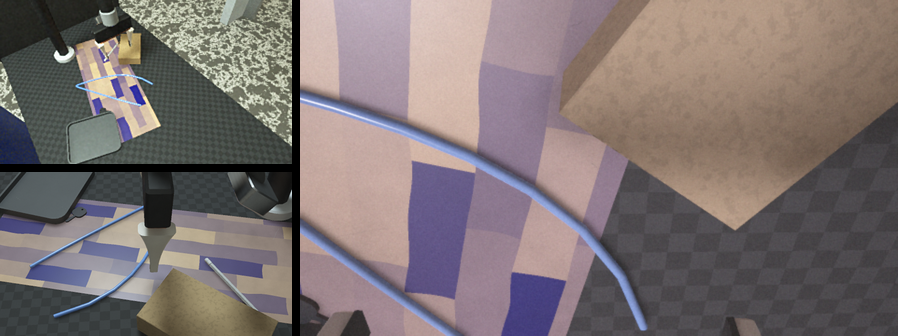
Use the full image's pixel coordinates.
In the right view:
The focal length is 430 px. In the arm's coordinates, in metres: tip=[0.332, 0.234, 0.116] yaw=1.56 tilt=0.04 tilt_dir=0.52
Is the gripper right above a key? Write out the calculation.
Key: at (311, 311)
Where the gripper would land: (562, 135)
Error right in the picture ≈ -0.158 m
Error up in the picture ≈ -0.127 m
Picture right, in the arm's axes = (cos(yaw), sin(yaw)) = (cos(1.56), sin(1.56)) = (0.011, 1.000)
Picture up, in the arm's axes = (-sin(yaw), cos(yaw)) = (-1.000, 0.011)
Move = error right × picture right + error up × picture up = -0.158 × (0.011, 1.000) + (-0.127) × (-1.000, 0.011) = (0.125, -0.159) m
Goal = tip + move = (0.332, 0.234) + (0.125, -0.159) = (0.457, 0.075) m
Distance to move = √(0.125² + (-0.159)²) = 0.202 m
Lined up (within 0.02 m)? 0.202 ≥ 0.02, so no
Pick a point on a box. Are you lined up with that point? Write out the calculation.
Box: at (733, 90)
Where the gripper would land: (562, 135)
Error right in the picture ≈ 0.063 m
Error up in the picture ≈ 0.043 m
Picture right, in the arm's axes = (cos(yaw), sin(yaw)) = (cos(1.56), sin(1.56)) = (0.011, 1.000)
Picture up, in the arm's axes = (-sin(yaw), cos(yaw)) = (-1.000, 0.011)
Move = error right × picture right + error up × picture up = 0.063 × (0.011, 1.000) + 0.043 × (-1.000, 0.011) = (-0.042, 0.063) m
Goal = tip + move = (0.332, 0.234) + (-0.042, 0.063) = (0.290, 0.297) m
Distance to move = √((-0.042)² + 0.063²) = 0.076 m
Lined up (within 0.02 m)? 0.076 ≥ 0.02, so no
